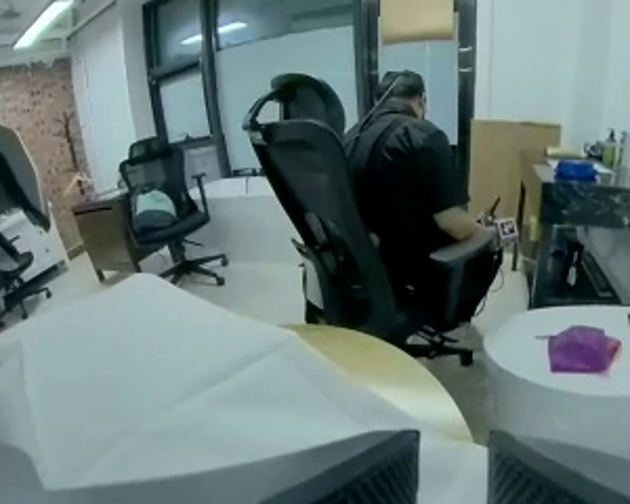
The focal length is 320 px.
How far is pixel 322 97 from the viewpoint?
2.309 ft

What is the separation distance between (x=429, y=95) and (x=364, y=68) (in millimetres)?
585

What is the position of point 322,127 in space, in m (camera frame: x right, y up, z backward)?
(0.004, 0.235, -0.608)

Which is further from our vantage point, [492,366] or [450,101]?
[450,101]

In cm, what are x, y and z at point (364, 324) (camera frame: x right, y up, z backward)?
(12.9, -20.2, -87.8)

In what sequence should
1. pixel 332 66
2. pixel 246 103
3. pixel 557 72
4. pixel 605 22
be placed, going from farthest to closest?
pixel 246 103 → pixel 332 66 → pixel 557 72 → pixel 605 22

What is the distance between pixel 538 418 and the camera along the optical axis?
58.8cm

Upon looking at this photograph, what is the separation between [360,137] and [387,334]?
60.4cm

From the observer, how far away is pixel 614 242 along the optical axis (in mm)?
1078

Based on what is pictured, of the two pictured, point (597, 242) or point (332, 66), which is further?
point (332, 66)

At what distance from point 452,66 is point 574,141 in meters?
1.171

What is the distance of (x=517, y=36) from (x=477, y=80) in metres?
0.406

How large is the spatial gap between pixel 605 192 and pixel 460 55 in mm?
1931

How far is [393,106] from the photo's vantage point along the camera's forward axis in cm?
98.6

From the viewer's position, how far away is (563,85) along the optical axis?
1454mm

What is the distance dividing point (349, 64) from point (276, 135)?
2235mm

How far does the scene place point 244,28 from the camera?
2.893 m

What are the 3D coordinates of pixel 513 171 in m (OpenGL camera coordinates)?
(1.290, 0.593, -1.832)

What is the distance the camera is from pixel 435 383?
39.3 cm

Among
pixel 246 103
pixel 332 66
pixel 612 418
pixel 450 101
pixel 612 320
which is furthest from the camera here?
pixel 246 103

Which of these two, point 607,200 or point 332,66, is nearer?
point 607,200

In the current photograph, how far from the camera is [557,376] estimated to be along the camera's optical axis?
555mm

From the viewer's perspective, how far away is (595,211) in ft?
2.380
